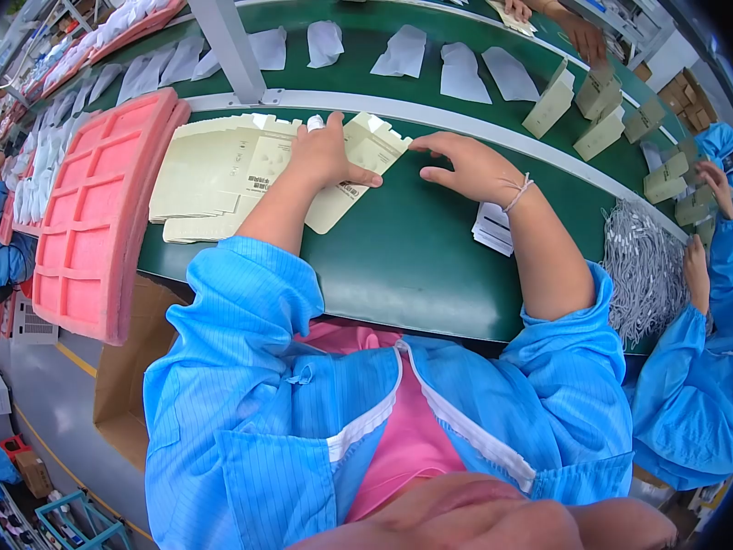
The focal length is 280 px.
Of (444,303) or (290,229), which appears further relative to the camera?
(444,303)

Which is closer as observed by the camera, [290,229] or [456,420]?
[456,420]

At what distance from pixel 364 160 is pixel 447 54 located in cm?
29.3

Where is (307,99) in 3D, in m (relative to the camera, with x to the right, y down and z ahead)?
(-0.091, -0.283, 0.384)

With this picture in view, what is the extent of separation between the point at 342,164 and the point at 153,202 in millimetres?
286

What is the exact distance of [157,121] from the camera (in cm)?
31.4

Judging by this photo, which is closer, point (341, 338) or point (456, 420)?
point (456, 420)

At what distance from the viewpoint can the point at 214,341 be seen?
23.6 cm

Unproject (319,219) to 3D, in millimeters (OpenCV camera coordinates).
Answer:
(-60, -71, 354)

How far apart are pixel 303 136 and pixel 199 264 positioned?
0.202 m

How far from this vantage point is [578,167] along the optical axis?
38.3cm

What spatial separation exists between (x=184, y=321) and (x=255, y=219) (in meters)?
0.131

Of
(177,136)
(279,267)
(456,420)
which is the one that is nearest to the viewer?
(456,420)

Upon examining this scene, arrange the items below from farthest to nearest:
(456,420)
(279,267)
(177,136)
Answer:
1. (177,136)
2. (279,267)
3. (456,420)

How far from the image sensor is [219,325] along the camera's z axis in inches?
10.02

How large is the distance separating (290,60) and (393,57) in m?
0.192

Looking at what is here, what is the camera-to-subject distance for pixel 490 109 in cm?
39.9

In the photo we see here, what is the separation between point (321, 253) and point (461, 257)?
0.178m

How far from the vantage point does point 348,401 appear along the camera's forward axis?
0.767ft

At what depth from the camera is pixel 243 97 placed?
1.177 feet

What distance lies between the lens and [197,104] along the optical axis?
0.378 m

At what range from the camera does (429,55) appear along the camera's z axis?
0.385 m

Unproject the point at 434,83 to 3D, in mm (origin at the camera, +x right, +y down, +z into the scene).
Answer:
(122, -327, 395)
